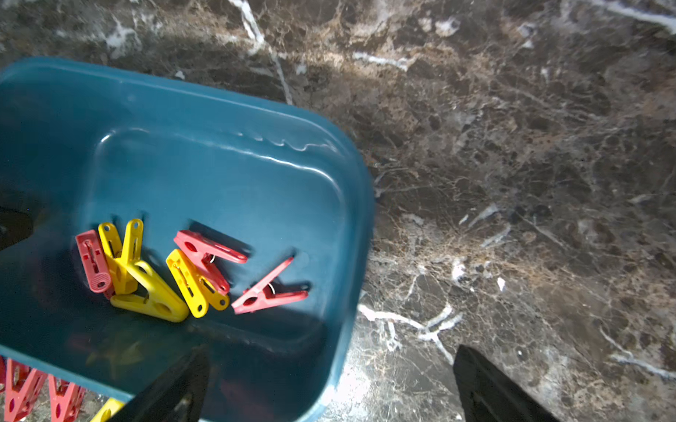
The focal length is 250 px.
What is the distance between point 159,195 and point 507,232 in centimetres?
26.8

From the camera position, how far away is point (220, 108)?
0.138m

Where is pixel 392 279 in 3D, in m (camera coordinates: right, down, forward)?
(0.041, 0.048, 0.187)

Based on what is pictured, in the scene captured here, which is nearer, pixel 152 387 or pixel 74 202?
pixel 152 387

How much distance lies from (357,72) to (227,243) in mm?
159

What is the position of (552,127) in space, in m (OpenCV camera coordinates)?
(0.150, -0.054, 0.181)

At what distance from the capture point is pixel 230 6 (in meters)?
0.199

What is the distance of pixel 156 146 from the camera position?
0.197 meters

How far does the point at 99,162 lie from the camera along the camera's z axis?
0.632 feet

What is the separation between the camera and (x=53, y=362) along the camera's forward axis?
0.435 ft

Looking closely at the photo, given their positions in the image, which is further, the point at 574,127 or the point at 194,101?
the point at 574,127

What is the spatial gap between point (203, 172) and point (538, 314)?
0.268 metres

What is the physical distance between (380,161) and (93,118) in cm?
21.4

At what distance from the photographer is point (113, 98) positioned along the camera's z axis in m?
0.159

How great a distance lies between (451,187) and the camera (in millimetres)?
185

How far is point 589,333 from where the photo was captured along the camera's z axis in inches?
6.96

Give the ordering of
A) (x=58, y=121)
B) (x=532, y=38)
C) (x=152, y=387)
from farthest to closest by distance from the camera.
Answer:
(x=532, y=38) > (x=58, y=121) > (x=152, y=387)

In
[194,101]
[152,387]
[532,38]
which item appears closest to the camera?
[152,387]

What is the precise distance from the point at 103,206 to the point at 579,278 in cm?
36.7

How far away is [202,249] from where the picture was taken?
0.594ft

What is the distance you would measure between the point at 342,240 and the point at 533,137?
0.152 meters

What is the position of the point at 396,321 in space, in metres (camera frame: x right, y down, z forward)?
(0.043, 0.078, 0.186)
